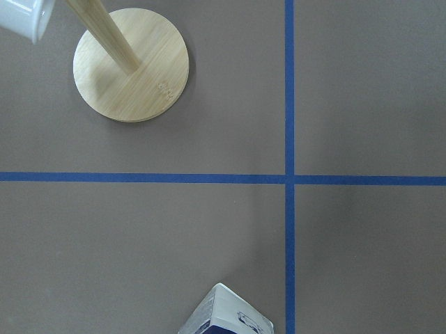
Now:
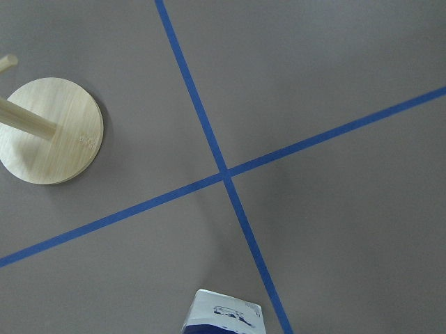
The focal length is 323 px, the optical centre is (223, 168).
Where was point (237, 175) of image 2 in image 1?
[301, 185]
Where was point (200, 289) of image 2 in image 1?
[220, 283]
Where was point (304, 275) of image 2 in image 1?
[329, 311]
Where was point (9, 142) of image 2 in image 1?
[88, 61]
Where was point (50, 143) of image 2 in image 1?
[128, 78]
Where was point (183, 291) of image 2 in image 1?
[203, 277]
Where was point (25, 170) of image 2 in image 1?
[94, 96]
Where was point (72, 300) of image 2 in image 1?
[92, 242]
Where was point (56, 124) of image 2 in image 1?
[141, 61]
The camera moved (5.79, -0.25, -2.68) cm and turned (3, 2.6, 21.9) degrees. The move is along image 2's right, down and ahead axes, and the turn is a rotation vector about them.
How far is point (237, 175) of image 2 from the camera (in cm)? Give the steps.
Same point in image 1: (301, 185)
Lens distortion: small
Corrected for the turn = (301, 185) rotated by (-3, -2.6, -21.9) degrees = (290, 174)
Parallax in x = 290 - 237 = 53 px
Pixels from centre = 290 - 223 = 67 px
Depth = (focal length * move right - pixels from centre * move ahead) / parallax = (323 * 5.79 - 67 * (-2.68)) / 53 = (1870.17 - (-179.56)) / 53 = 2049.73 / 53 = 38.7 cm
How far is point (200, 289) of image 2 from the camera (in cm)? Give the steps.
Same point in image 1: (220, 283)
Lens distortion: small
Corrected for the turn = (220, 283) rotated by (-3, -2.6, -21.9) degrees = (253, 297)
Parallax in x = 253 - 200 = 53 px
Pixels from centre = 253 - 223 = 30 px
Depth = (focal length * move right - pixels from centre * move ahead) / parallax = (323 * 5.79 - 30 * (-2.68)) / 53 = (1870.17 - (-80.4)) / 53 = 1950.57 / 53 = 36.8 cm
